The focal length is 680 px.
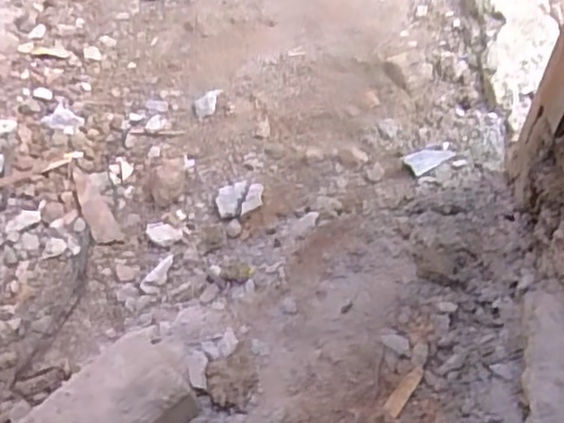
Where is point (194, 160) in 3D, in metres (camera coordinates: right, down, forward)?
(-0.117, -0.068, 0.906)

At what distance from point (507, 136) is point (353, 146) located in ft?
0.595

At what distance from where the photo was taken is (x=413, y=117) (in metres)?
0.882

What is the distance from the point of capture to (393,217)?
779mm

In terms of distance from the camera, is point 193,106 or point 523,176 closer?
point 523,176

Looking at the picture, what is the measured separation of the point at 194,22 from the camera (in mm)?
1057

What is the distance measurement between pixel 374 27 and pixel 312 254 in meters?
0.382

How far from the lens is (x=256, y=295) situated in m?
0.774

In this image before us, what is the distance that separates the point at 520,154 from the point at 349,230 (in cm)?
20.1

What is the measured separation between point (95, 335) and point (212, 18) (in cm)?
51.2

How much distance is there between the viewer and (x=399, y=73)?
2.975 ft

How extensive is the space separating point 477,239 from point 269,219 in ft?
0.780

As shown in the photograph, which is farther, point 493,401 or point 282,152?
point 282,152

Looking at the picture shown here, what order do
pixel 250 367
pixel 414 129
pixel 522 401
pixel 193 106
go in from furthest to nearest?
pixel 193 106 > pixel 414 129 > pixel 250 367 > pixel 522 401

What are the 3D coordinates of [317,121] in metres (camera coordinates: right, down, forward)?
(0.046, -0.118, 0.896)

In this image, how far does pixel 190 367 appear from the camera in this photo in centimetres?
72.1

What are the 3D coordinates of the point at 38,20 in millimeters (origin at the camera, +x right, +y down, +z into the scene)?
(-403, -316, 1126)

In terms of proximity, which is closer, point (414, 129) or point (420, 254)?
point (420, 254)

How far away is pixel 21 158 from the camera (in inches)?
36.76

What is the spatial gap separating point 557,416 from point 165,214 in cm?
50.8

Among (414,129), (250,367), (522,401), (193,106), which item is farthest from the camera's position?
(193,106)

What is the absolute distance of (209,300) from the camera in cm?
79.7

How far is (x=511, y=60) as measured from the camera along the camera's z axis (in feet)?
2.821
